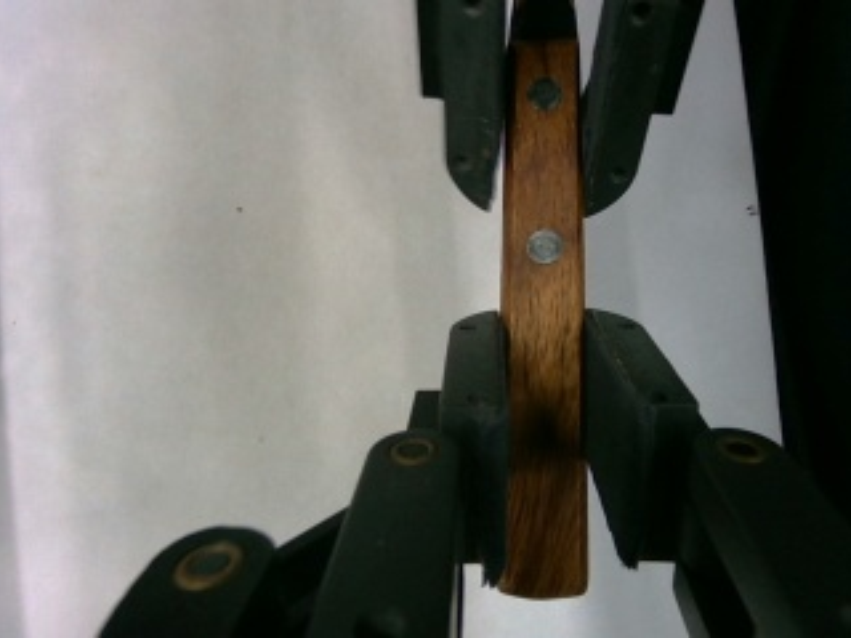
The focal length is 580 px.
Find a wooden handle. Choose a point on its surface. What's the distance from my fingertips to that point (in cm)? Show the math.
Where the fingertips would meet: pixel (543, 357), depth ≈ 11.4 cm
Wooden handle: pixel (543, 192), depth ≈ 8.7 cm
Ahead = object depth − fingertip depth = 8.7 − 11.4 = -2.7 cm
Right of the fingertips ≈ -0.2 cm
Down from the fingertips ≈ -2.6 cm
Total distance = √(ahead² + right² + down²) = √((-2.7)² + (-0.2)² + (-2.6)²) = 3.8 cm
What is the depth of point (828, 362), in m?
0.192
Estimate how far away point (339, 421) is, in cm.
16.2
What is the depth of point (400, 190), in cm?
16.3
